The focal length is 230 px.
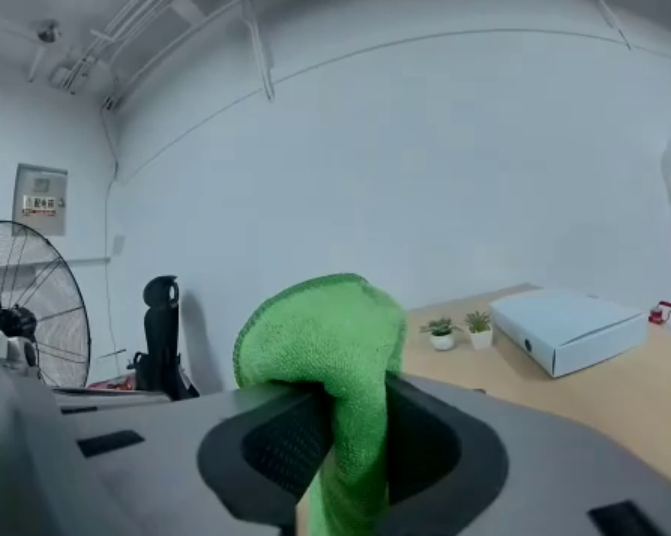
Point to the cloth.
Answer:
(332, 394)

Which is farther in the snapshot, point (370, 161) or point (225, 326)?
point (225, 326)

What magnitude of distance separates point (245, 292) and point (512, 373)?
1315 millimetres

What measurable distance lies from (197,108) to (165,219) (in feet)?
2.84

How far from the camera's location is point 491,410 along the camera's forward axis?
5.7 centimetres

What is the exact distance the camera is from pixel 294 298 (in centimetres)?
10.1

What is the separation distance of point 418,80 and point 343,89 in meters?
0.41

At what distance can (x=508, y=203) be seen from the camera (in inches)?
33.17

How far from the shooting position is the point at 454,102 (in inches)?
34.71

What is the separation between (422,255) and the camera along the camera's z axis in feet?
3.23

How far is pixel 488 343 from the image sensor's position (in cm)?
45.6

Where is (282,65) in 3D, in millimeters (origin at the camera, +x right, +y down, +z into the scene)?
(-361, -1277, 1140)

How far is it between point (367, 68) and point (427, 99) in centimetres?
39.6

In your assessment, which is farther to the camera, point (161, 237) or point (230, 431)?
point (161, 237)

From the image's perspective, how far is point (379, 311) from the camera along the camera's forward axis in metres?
0.10

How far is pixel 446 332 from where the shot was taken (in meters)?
0.52

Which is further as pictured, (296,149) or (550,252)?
(296,149)

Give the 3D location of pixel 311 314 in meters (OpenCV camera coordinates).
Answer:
(-0.010, 0.020, 0.094)
